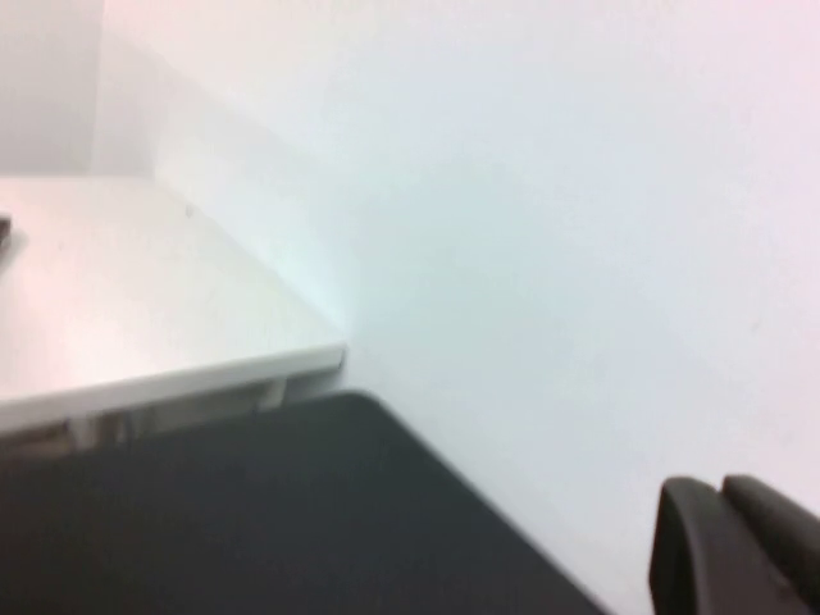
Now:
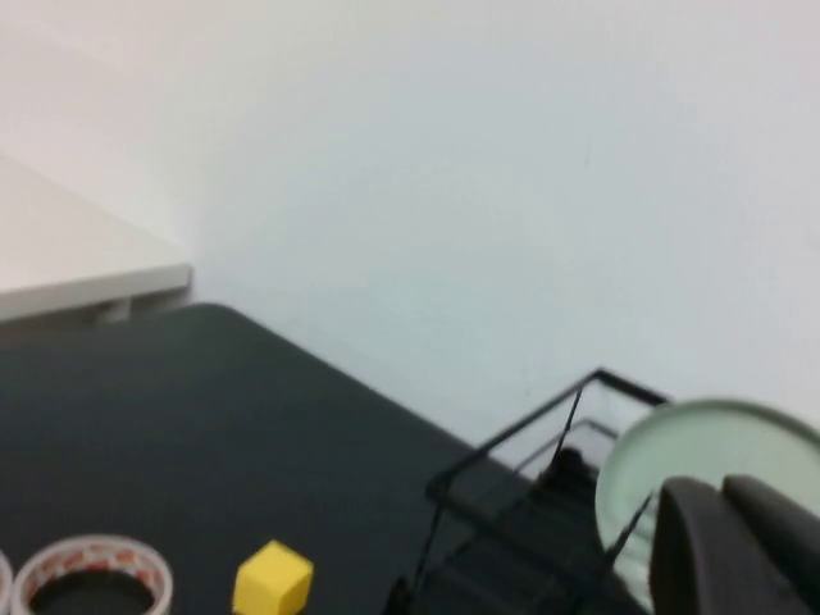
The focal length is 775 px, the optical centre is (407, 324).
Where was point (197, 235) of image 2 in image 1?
[356, 317]
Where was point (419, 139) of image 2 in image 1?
[578, 270]
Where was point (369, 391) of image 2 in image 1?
[499, 516]
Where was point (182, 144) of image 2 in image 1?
[351, 232]
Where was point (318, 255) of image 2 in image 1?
[465, 361]
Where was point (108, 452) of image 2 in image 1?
[245, 566]
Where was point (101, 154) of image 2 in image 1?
[280, 228]
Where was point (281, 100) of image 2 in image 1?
[446, 209]
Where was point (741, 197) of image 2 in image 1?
out of view
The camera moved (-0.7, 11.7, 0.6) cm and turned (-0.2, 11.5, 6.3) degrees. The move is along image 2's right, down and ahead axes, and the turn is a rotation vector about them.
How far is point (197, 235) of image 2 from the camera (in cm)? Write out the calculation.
Same point in image 1: (356, 317)
Lens distortion: small
Without the rotation = (356, 317) rotated by (0.2, -11.5, -6.3) degrees = (195, 329)
Parallax in y = 329 − 235 = 94 px
Pixels from centre = 329 − 324 = 5 px
Depth = (focal length × move down − pixels from centre × move ahead) / parallax = (775 × 11.7 − 5 × 0.6) / 94 = (9067.5 − 3) / 94 = 9064.5 / 94 = 96.4 cm
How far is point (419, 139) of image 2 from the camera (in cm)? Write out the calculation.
Same point in image 1: (578, 270)
Lens distortion: small
Without the rotation = (578, 270) rotated by (0.2, -11.5, -6.3) degrees = (413, 259)
Parallax in y = 259 − 139 = 120 px
Pixels from centre = 259 − 324 = -65 px
Depth = (focal length × move down − pixels from centre × move ahead) / parallax = (775 × 11.7 − (-65) × 0.6) / 120 = (9067.5 − (-39)) / 120 = 9106.5 / 120 = 75.9 cm
